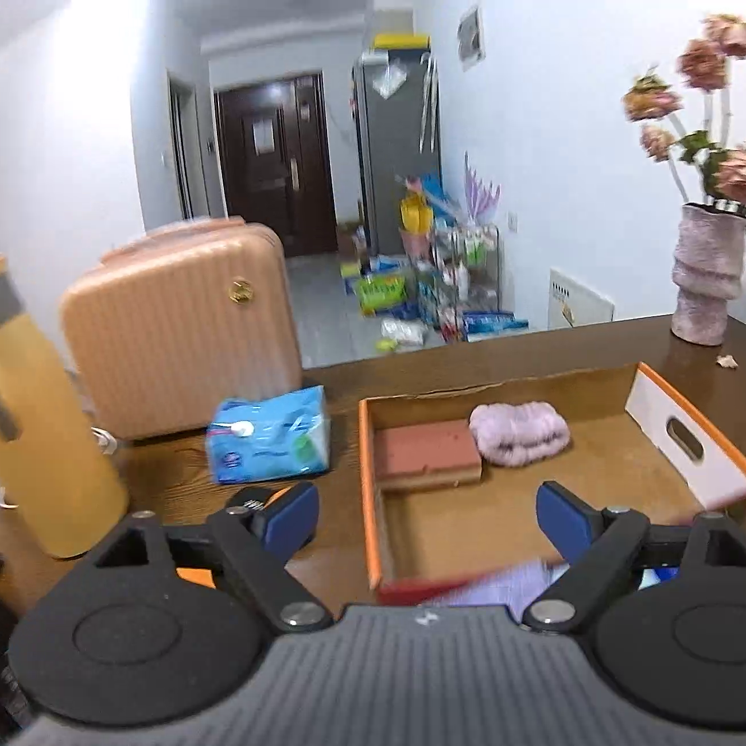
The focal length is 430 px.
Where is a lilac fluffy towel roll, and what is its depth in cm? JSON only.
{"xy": [518, 431], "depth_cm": 42.3}
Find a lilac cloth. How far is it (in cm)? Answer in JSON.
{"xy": [489, 583], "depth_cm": 24.1}
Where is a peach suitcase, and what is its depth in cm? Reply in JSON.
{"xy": [181, 327], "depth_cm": 43.5}
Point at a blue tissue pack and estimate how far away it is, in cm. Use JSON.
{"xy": [267, 435], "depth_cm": 42.0}
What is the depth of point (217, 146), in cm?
362.7
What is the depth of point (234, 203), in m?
3.975
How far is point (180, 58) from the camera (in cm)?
235.8
